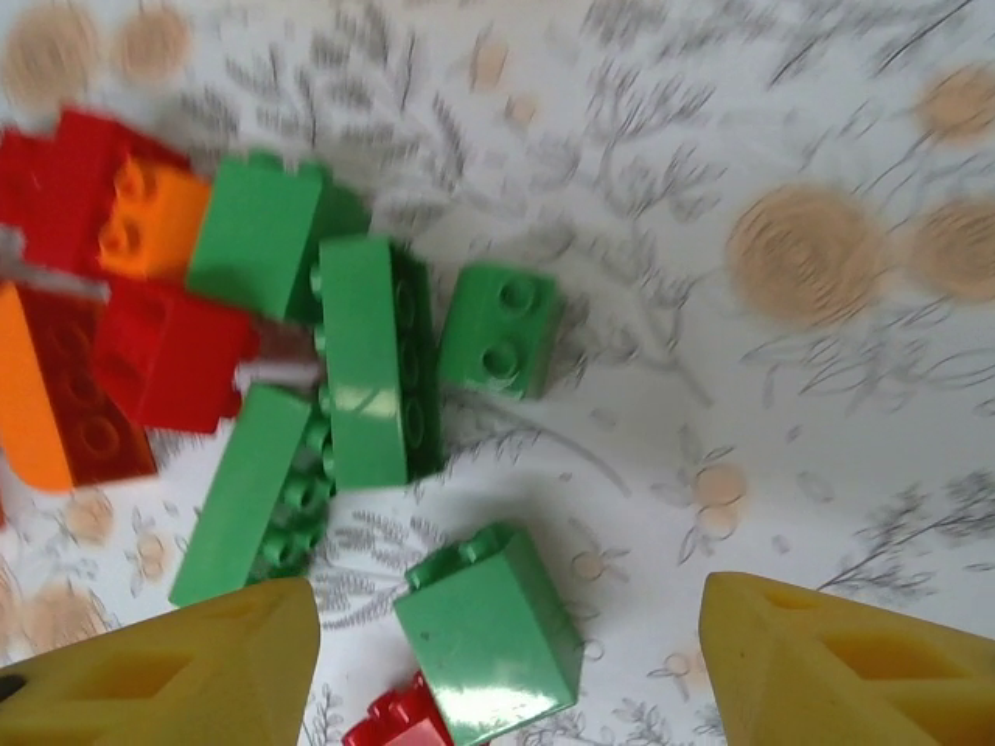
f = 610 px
**Question:** As pictured, are the gripper fingers to the left or the right of the red brick seen at x=387, y=723?
**Answer:** right

**Question:** Could you work out how the red brick seen at x=387, y=723 must move to reach the stubby green plastic brick seen at x=490, y=636, in terms of the camera's left/right, up/down and forward/back? In meters, please. Use signs: + is left and down and forward.
**Answer:** -0.03, -0.03, -0.01

